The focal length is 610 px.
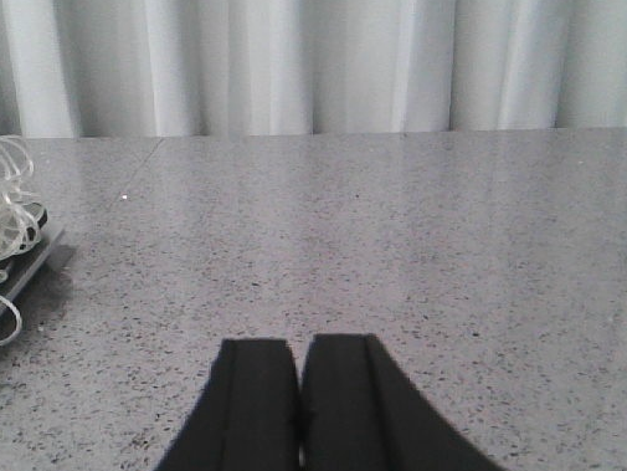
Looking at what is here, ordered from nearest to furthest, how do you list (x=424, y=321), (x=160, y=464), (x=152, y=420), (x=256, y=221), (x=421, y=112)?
(x=160, y=464) → (x=152, y=420) → (x=424, y=321) → (x=256, y=221) → (x=421, y=112)

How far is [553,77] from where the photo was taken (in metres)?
0.69

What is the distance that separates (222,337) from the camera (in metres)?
0.31

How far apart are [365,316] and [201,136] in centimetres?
42.2

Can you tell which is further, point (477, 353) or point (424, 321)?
point (424, 321)

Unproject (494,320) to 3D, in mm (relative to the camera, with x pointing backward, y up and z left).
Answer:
(-327, -44, -94)

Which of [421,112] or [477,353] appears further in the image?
[421,112]

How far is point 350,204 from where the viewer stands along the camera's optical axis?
48.4cm

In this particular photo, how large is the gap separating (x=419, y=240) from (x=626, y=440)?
0.20 meters

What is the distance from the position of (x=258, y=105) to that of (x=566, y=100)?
35.2 centimetres

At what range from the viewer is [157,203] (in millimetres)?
489

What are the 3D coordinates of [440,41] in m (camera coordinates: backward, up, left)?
(-0.675, 0.213, -0.139)

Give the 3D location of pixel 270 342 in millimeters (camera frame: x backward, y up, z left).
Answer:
(-105, -18, 7)

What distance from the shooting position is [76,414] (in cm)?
25.7

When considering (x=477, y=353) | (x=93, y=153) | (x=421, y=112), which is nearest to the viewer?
(x=477, y=353)

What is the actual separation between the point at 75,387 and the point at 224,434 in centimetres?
21.9

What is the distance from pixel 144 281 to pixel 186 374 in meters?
0.10

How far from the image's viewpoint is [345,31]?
67.5cm

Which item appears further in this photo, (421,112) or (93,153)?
(421,112)

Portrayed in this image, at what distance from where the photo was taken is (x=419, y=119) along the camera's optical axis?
702mm

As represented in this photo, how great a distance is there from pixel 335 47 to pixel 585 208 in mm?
333

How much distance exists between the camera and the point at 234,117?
705 mm

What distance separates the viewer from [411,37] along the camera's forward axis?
66.3 centimetres
